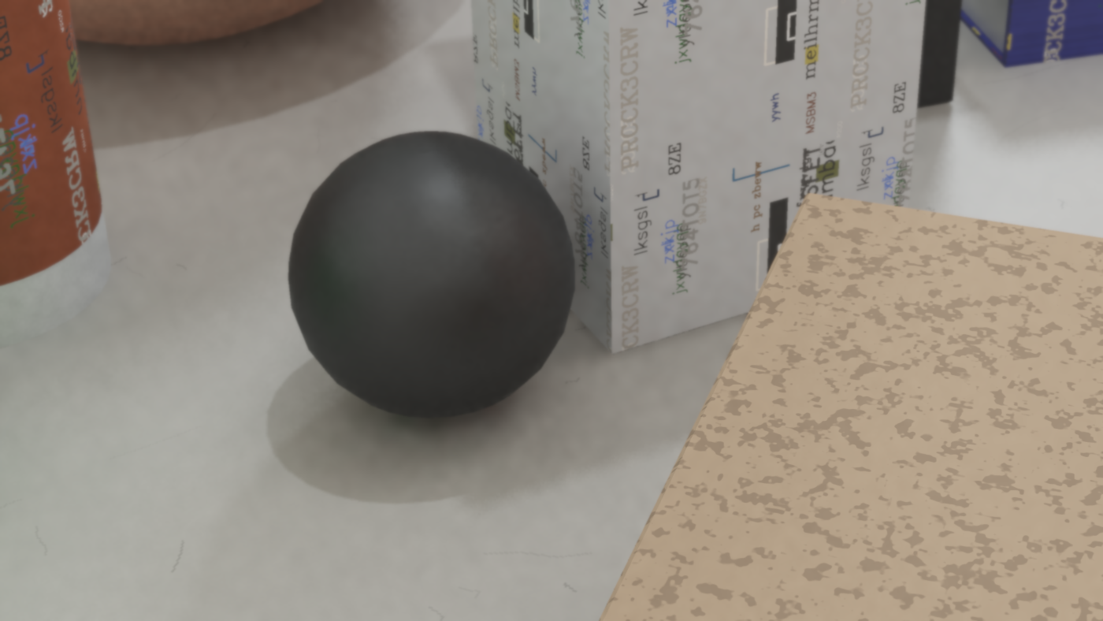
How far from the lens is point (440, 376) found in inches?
15.73

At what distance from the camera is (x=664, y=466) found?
41.3cm

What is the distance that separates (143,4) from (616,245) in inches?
6.33

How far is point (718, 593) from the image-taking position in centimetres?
25.9

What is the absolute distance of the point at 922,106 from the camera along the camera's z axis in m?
0.53

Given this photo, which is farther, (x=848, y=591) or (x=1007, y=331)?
(x=1007, y=331)

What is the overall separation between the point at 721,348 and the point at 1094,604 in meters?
0.19

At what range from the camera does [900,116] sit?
44.7cm

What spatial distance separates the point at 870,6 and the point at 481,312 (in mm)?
105

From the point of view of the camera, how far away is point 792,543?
0.27 metres

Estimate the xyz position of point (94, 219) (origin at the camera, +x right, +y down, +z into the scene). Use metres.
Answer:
(-0.100, -0.020, 0.463)

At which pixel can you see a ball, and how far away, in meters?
(431, 274), 0.392 meters

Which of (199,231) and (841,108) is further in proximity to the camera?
(199,231)

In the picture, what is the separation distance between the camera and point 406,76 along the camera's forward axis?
21.74 inches

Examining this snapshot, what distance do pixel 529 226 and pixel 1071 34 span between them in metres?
0.21

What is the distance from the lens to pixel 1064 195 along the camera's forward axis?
19.48 inches

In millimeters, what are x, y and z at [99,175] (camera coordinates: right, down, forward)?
(-109, -33, 513)

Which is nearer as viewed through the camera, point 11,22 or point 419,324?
point 419,324
